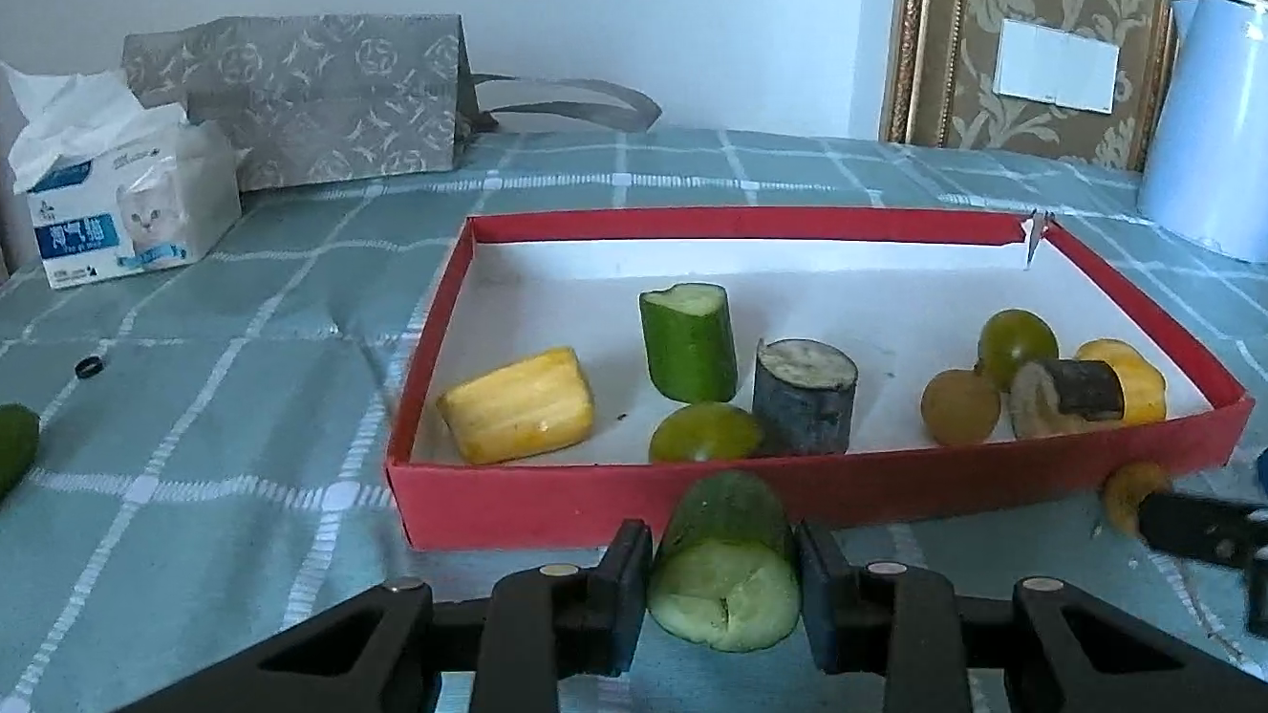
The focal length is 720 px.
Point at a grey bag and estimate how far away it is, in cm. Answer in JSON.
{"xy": [310, 93], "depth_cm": 43.1}
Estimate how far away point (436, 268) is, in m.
0.35
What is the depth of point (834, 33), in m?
0.76
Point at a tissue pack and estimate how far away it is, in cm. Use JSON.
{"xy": [128, 207], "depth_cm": 30.9}
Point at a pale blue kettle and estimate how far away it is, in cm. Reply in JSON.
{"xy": [1236, 131], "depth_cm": 47.3}
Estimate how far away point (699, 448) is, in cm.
20.0
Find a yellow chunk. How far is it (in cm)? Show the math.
Position in the image: (520, 403)
Edges: (452, 438), (589, 386)
Size in the image = √((589 − 452)² + (438 − 386)²) = 147 px
True size ≈ 4.8 cm
Depth = focal length × true size ÷ size in the image = 720 × 4.8 ÷ 147 = 23.5 cm
